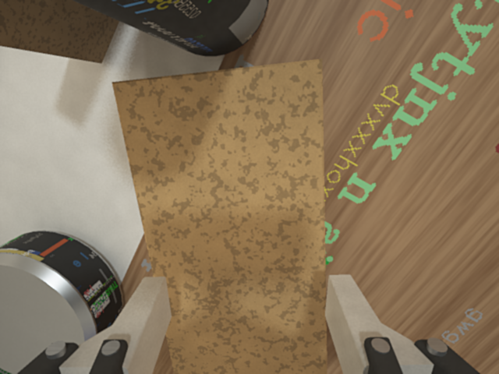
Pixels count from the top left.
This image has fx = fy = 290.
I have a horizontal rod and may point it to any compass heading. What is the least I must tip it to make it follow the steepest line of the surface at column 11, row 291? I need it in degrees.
0
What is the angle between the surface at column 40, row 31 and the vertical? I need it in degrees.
0
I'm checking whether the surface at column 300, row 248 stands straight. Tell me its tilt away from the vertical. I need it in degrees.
90
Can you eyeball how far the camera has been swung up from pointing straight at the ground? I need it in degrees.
19
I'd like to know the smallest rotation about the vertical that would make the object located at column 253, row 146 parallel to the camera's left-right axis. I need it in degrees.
85
